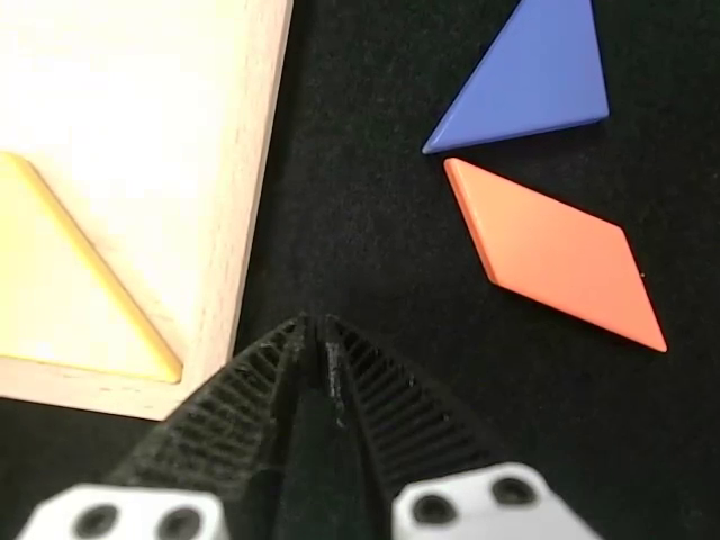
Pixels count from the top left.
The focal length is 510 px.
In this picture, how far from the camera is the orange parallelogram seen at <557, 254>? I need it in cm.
Approximately 13.5 centimetres.
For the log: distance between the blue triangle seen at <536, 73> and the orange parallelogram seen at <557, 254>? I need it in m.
Straight line: 0.047 metres.
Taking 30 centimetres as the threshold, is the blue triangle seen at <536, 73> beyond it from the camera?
no
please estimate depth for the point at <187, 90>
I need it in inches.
It's roughly 5.3 inches from the lens.
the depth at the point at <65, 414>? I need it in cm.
About 13.7 centimetres.
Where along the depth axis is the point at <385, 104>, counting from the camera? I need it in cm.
Roughly 13.9 centimetres.
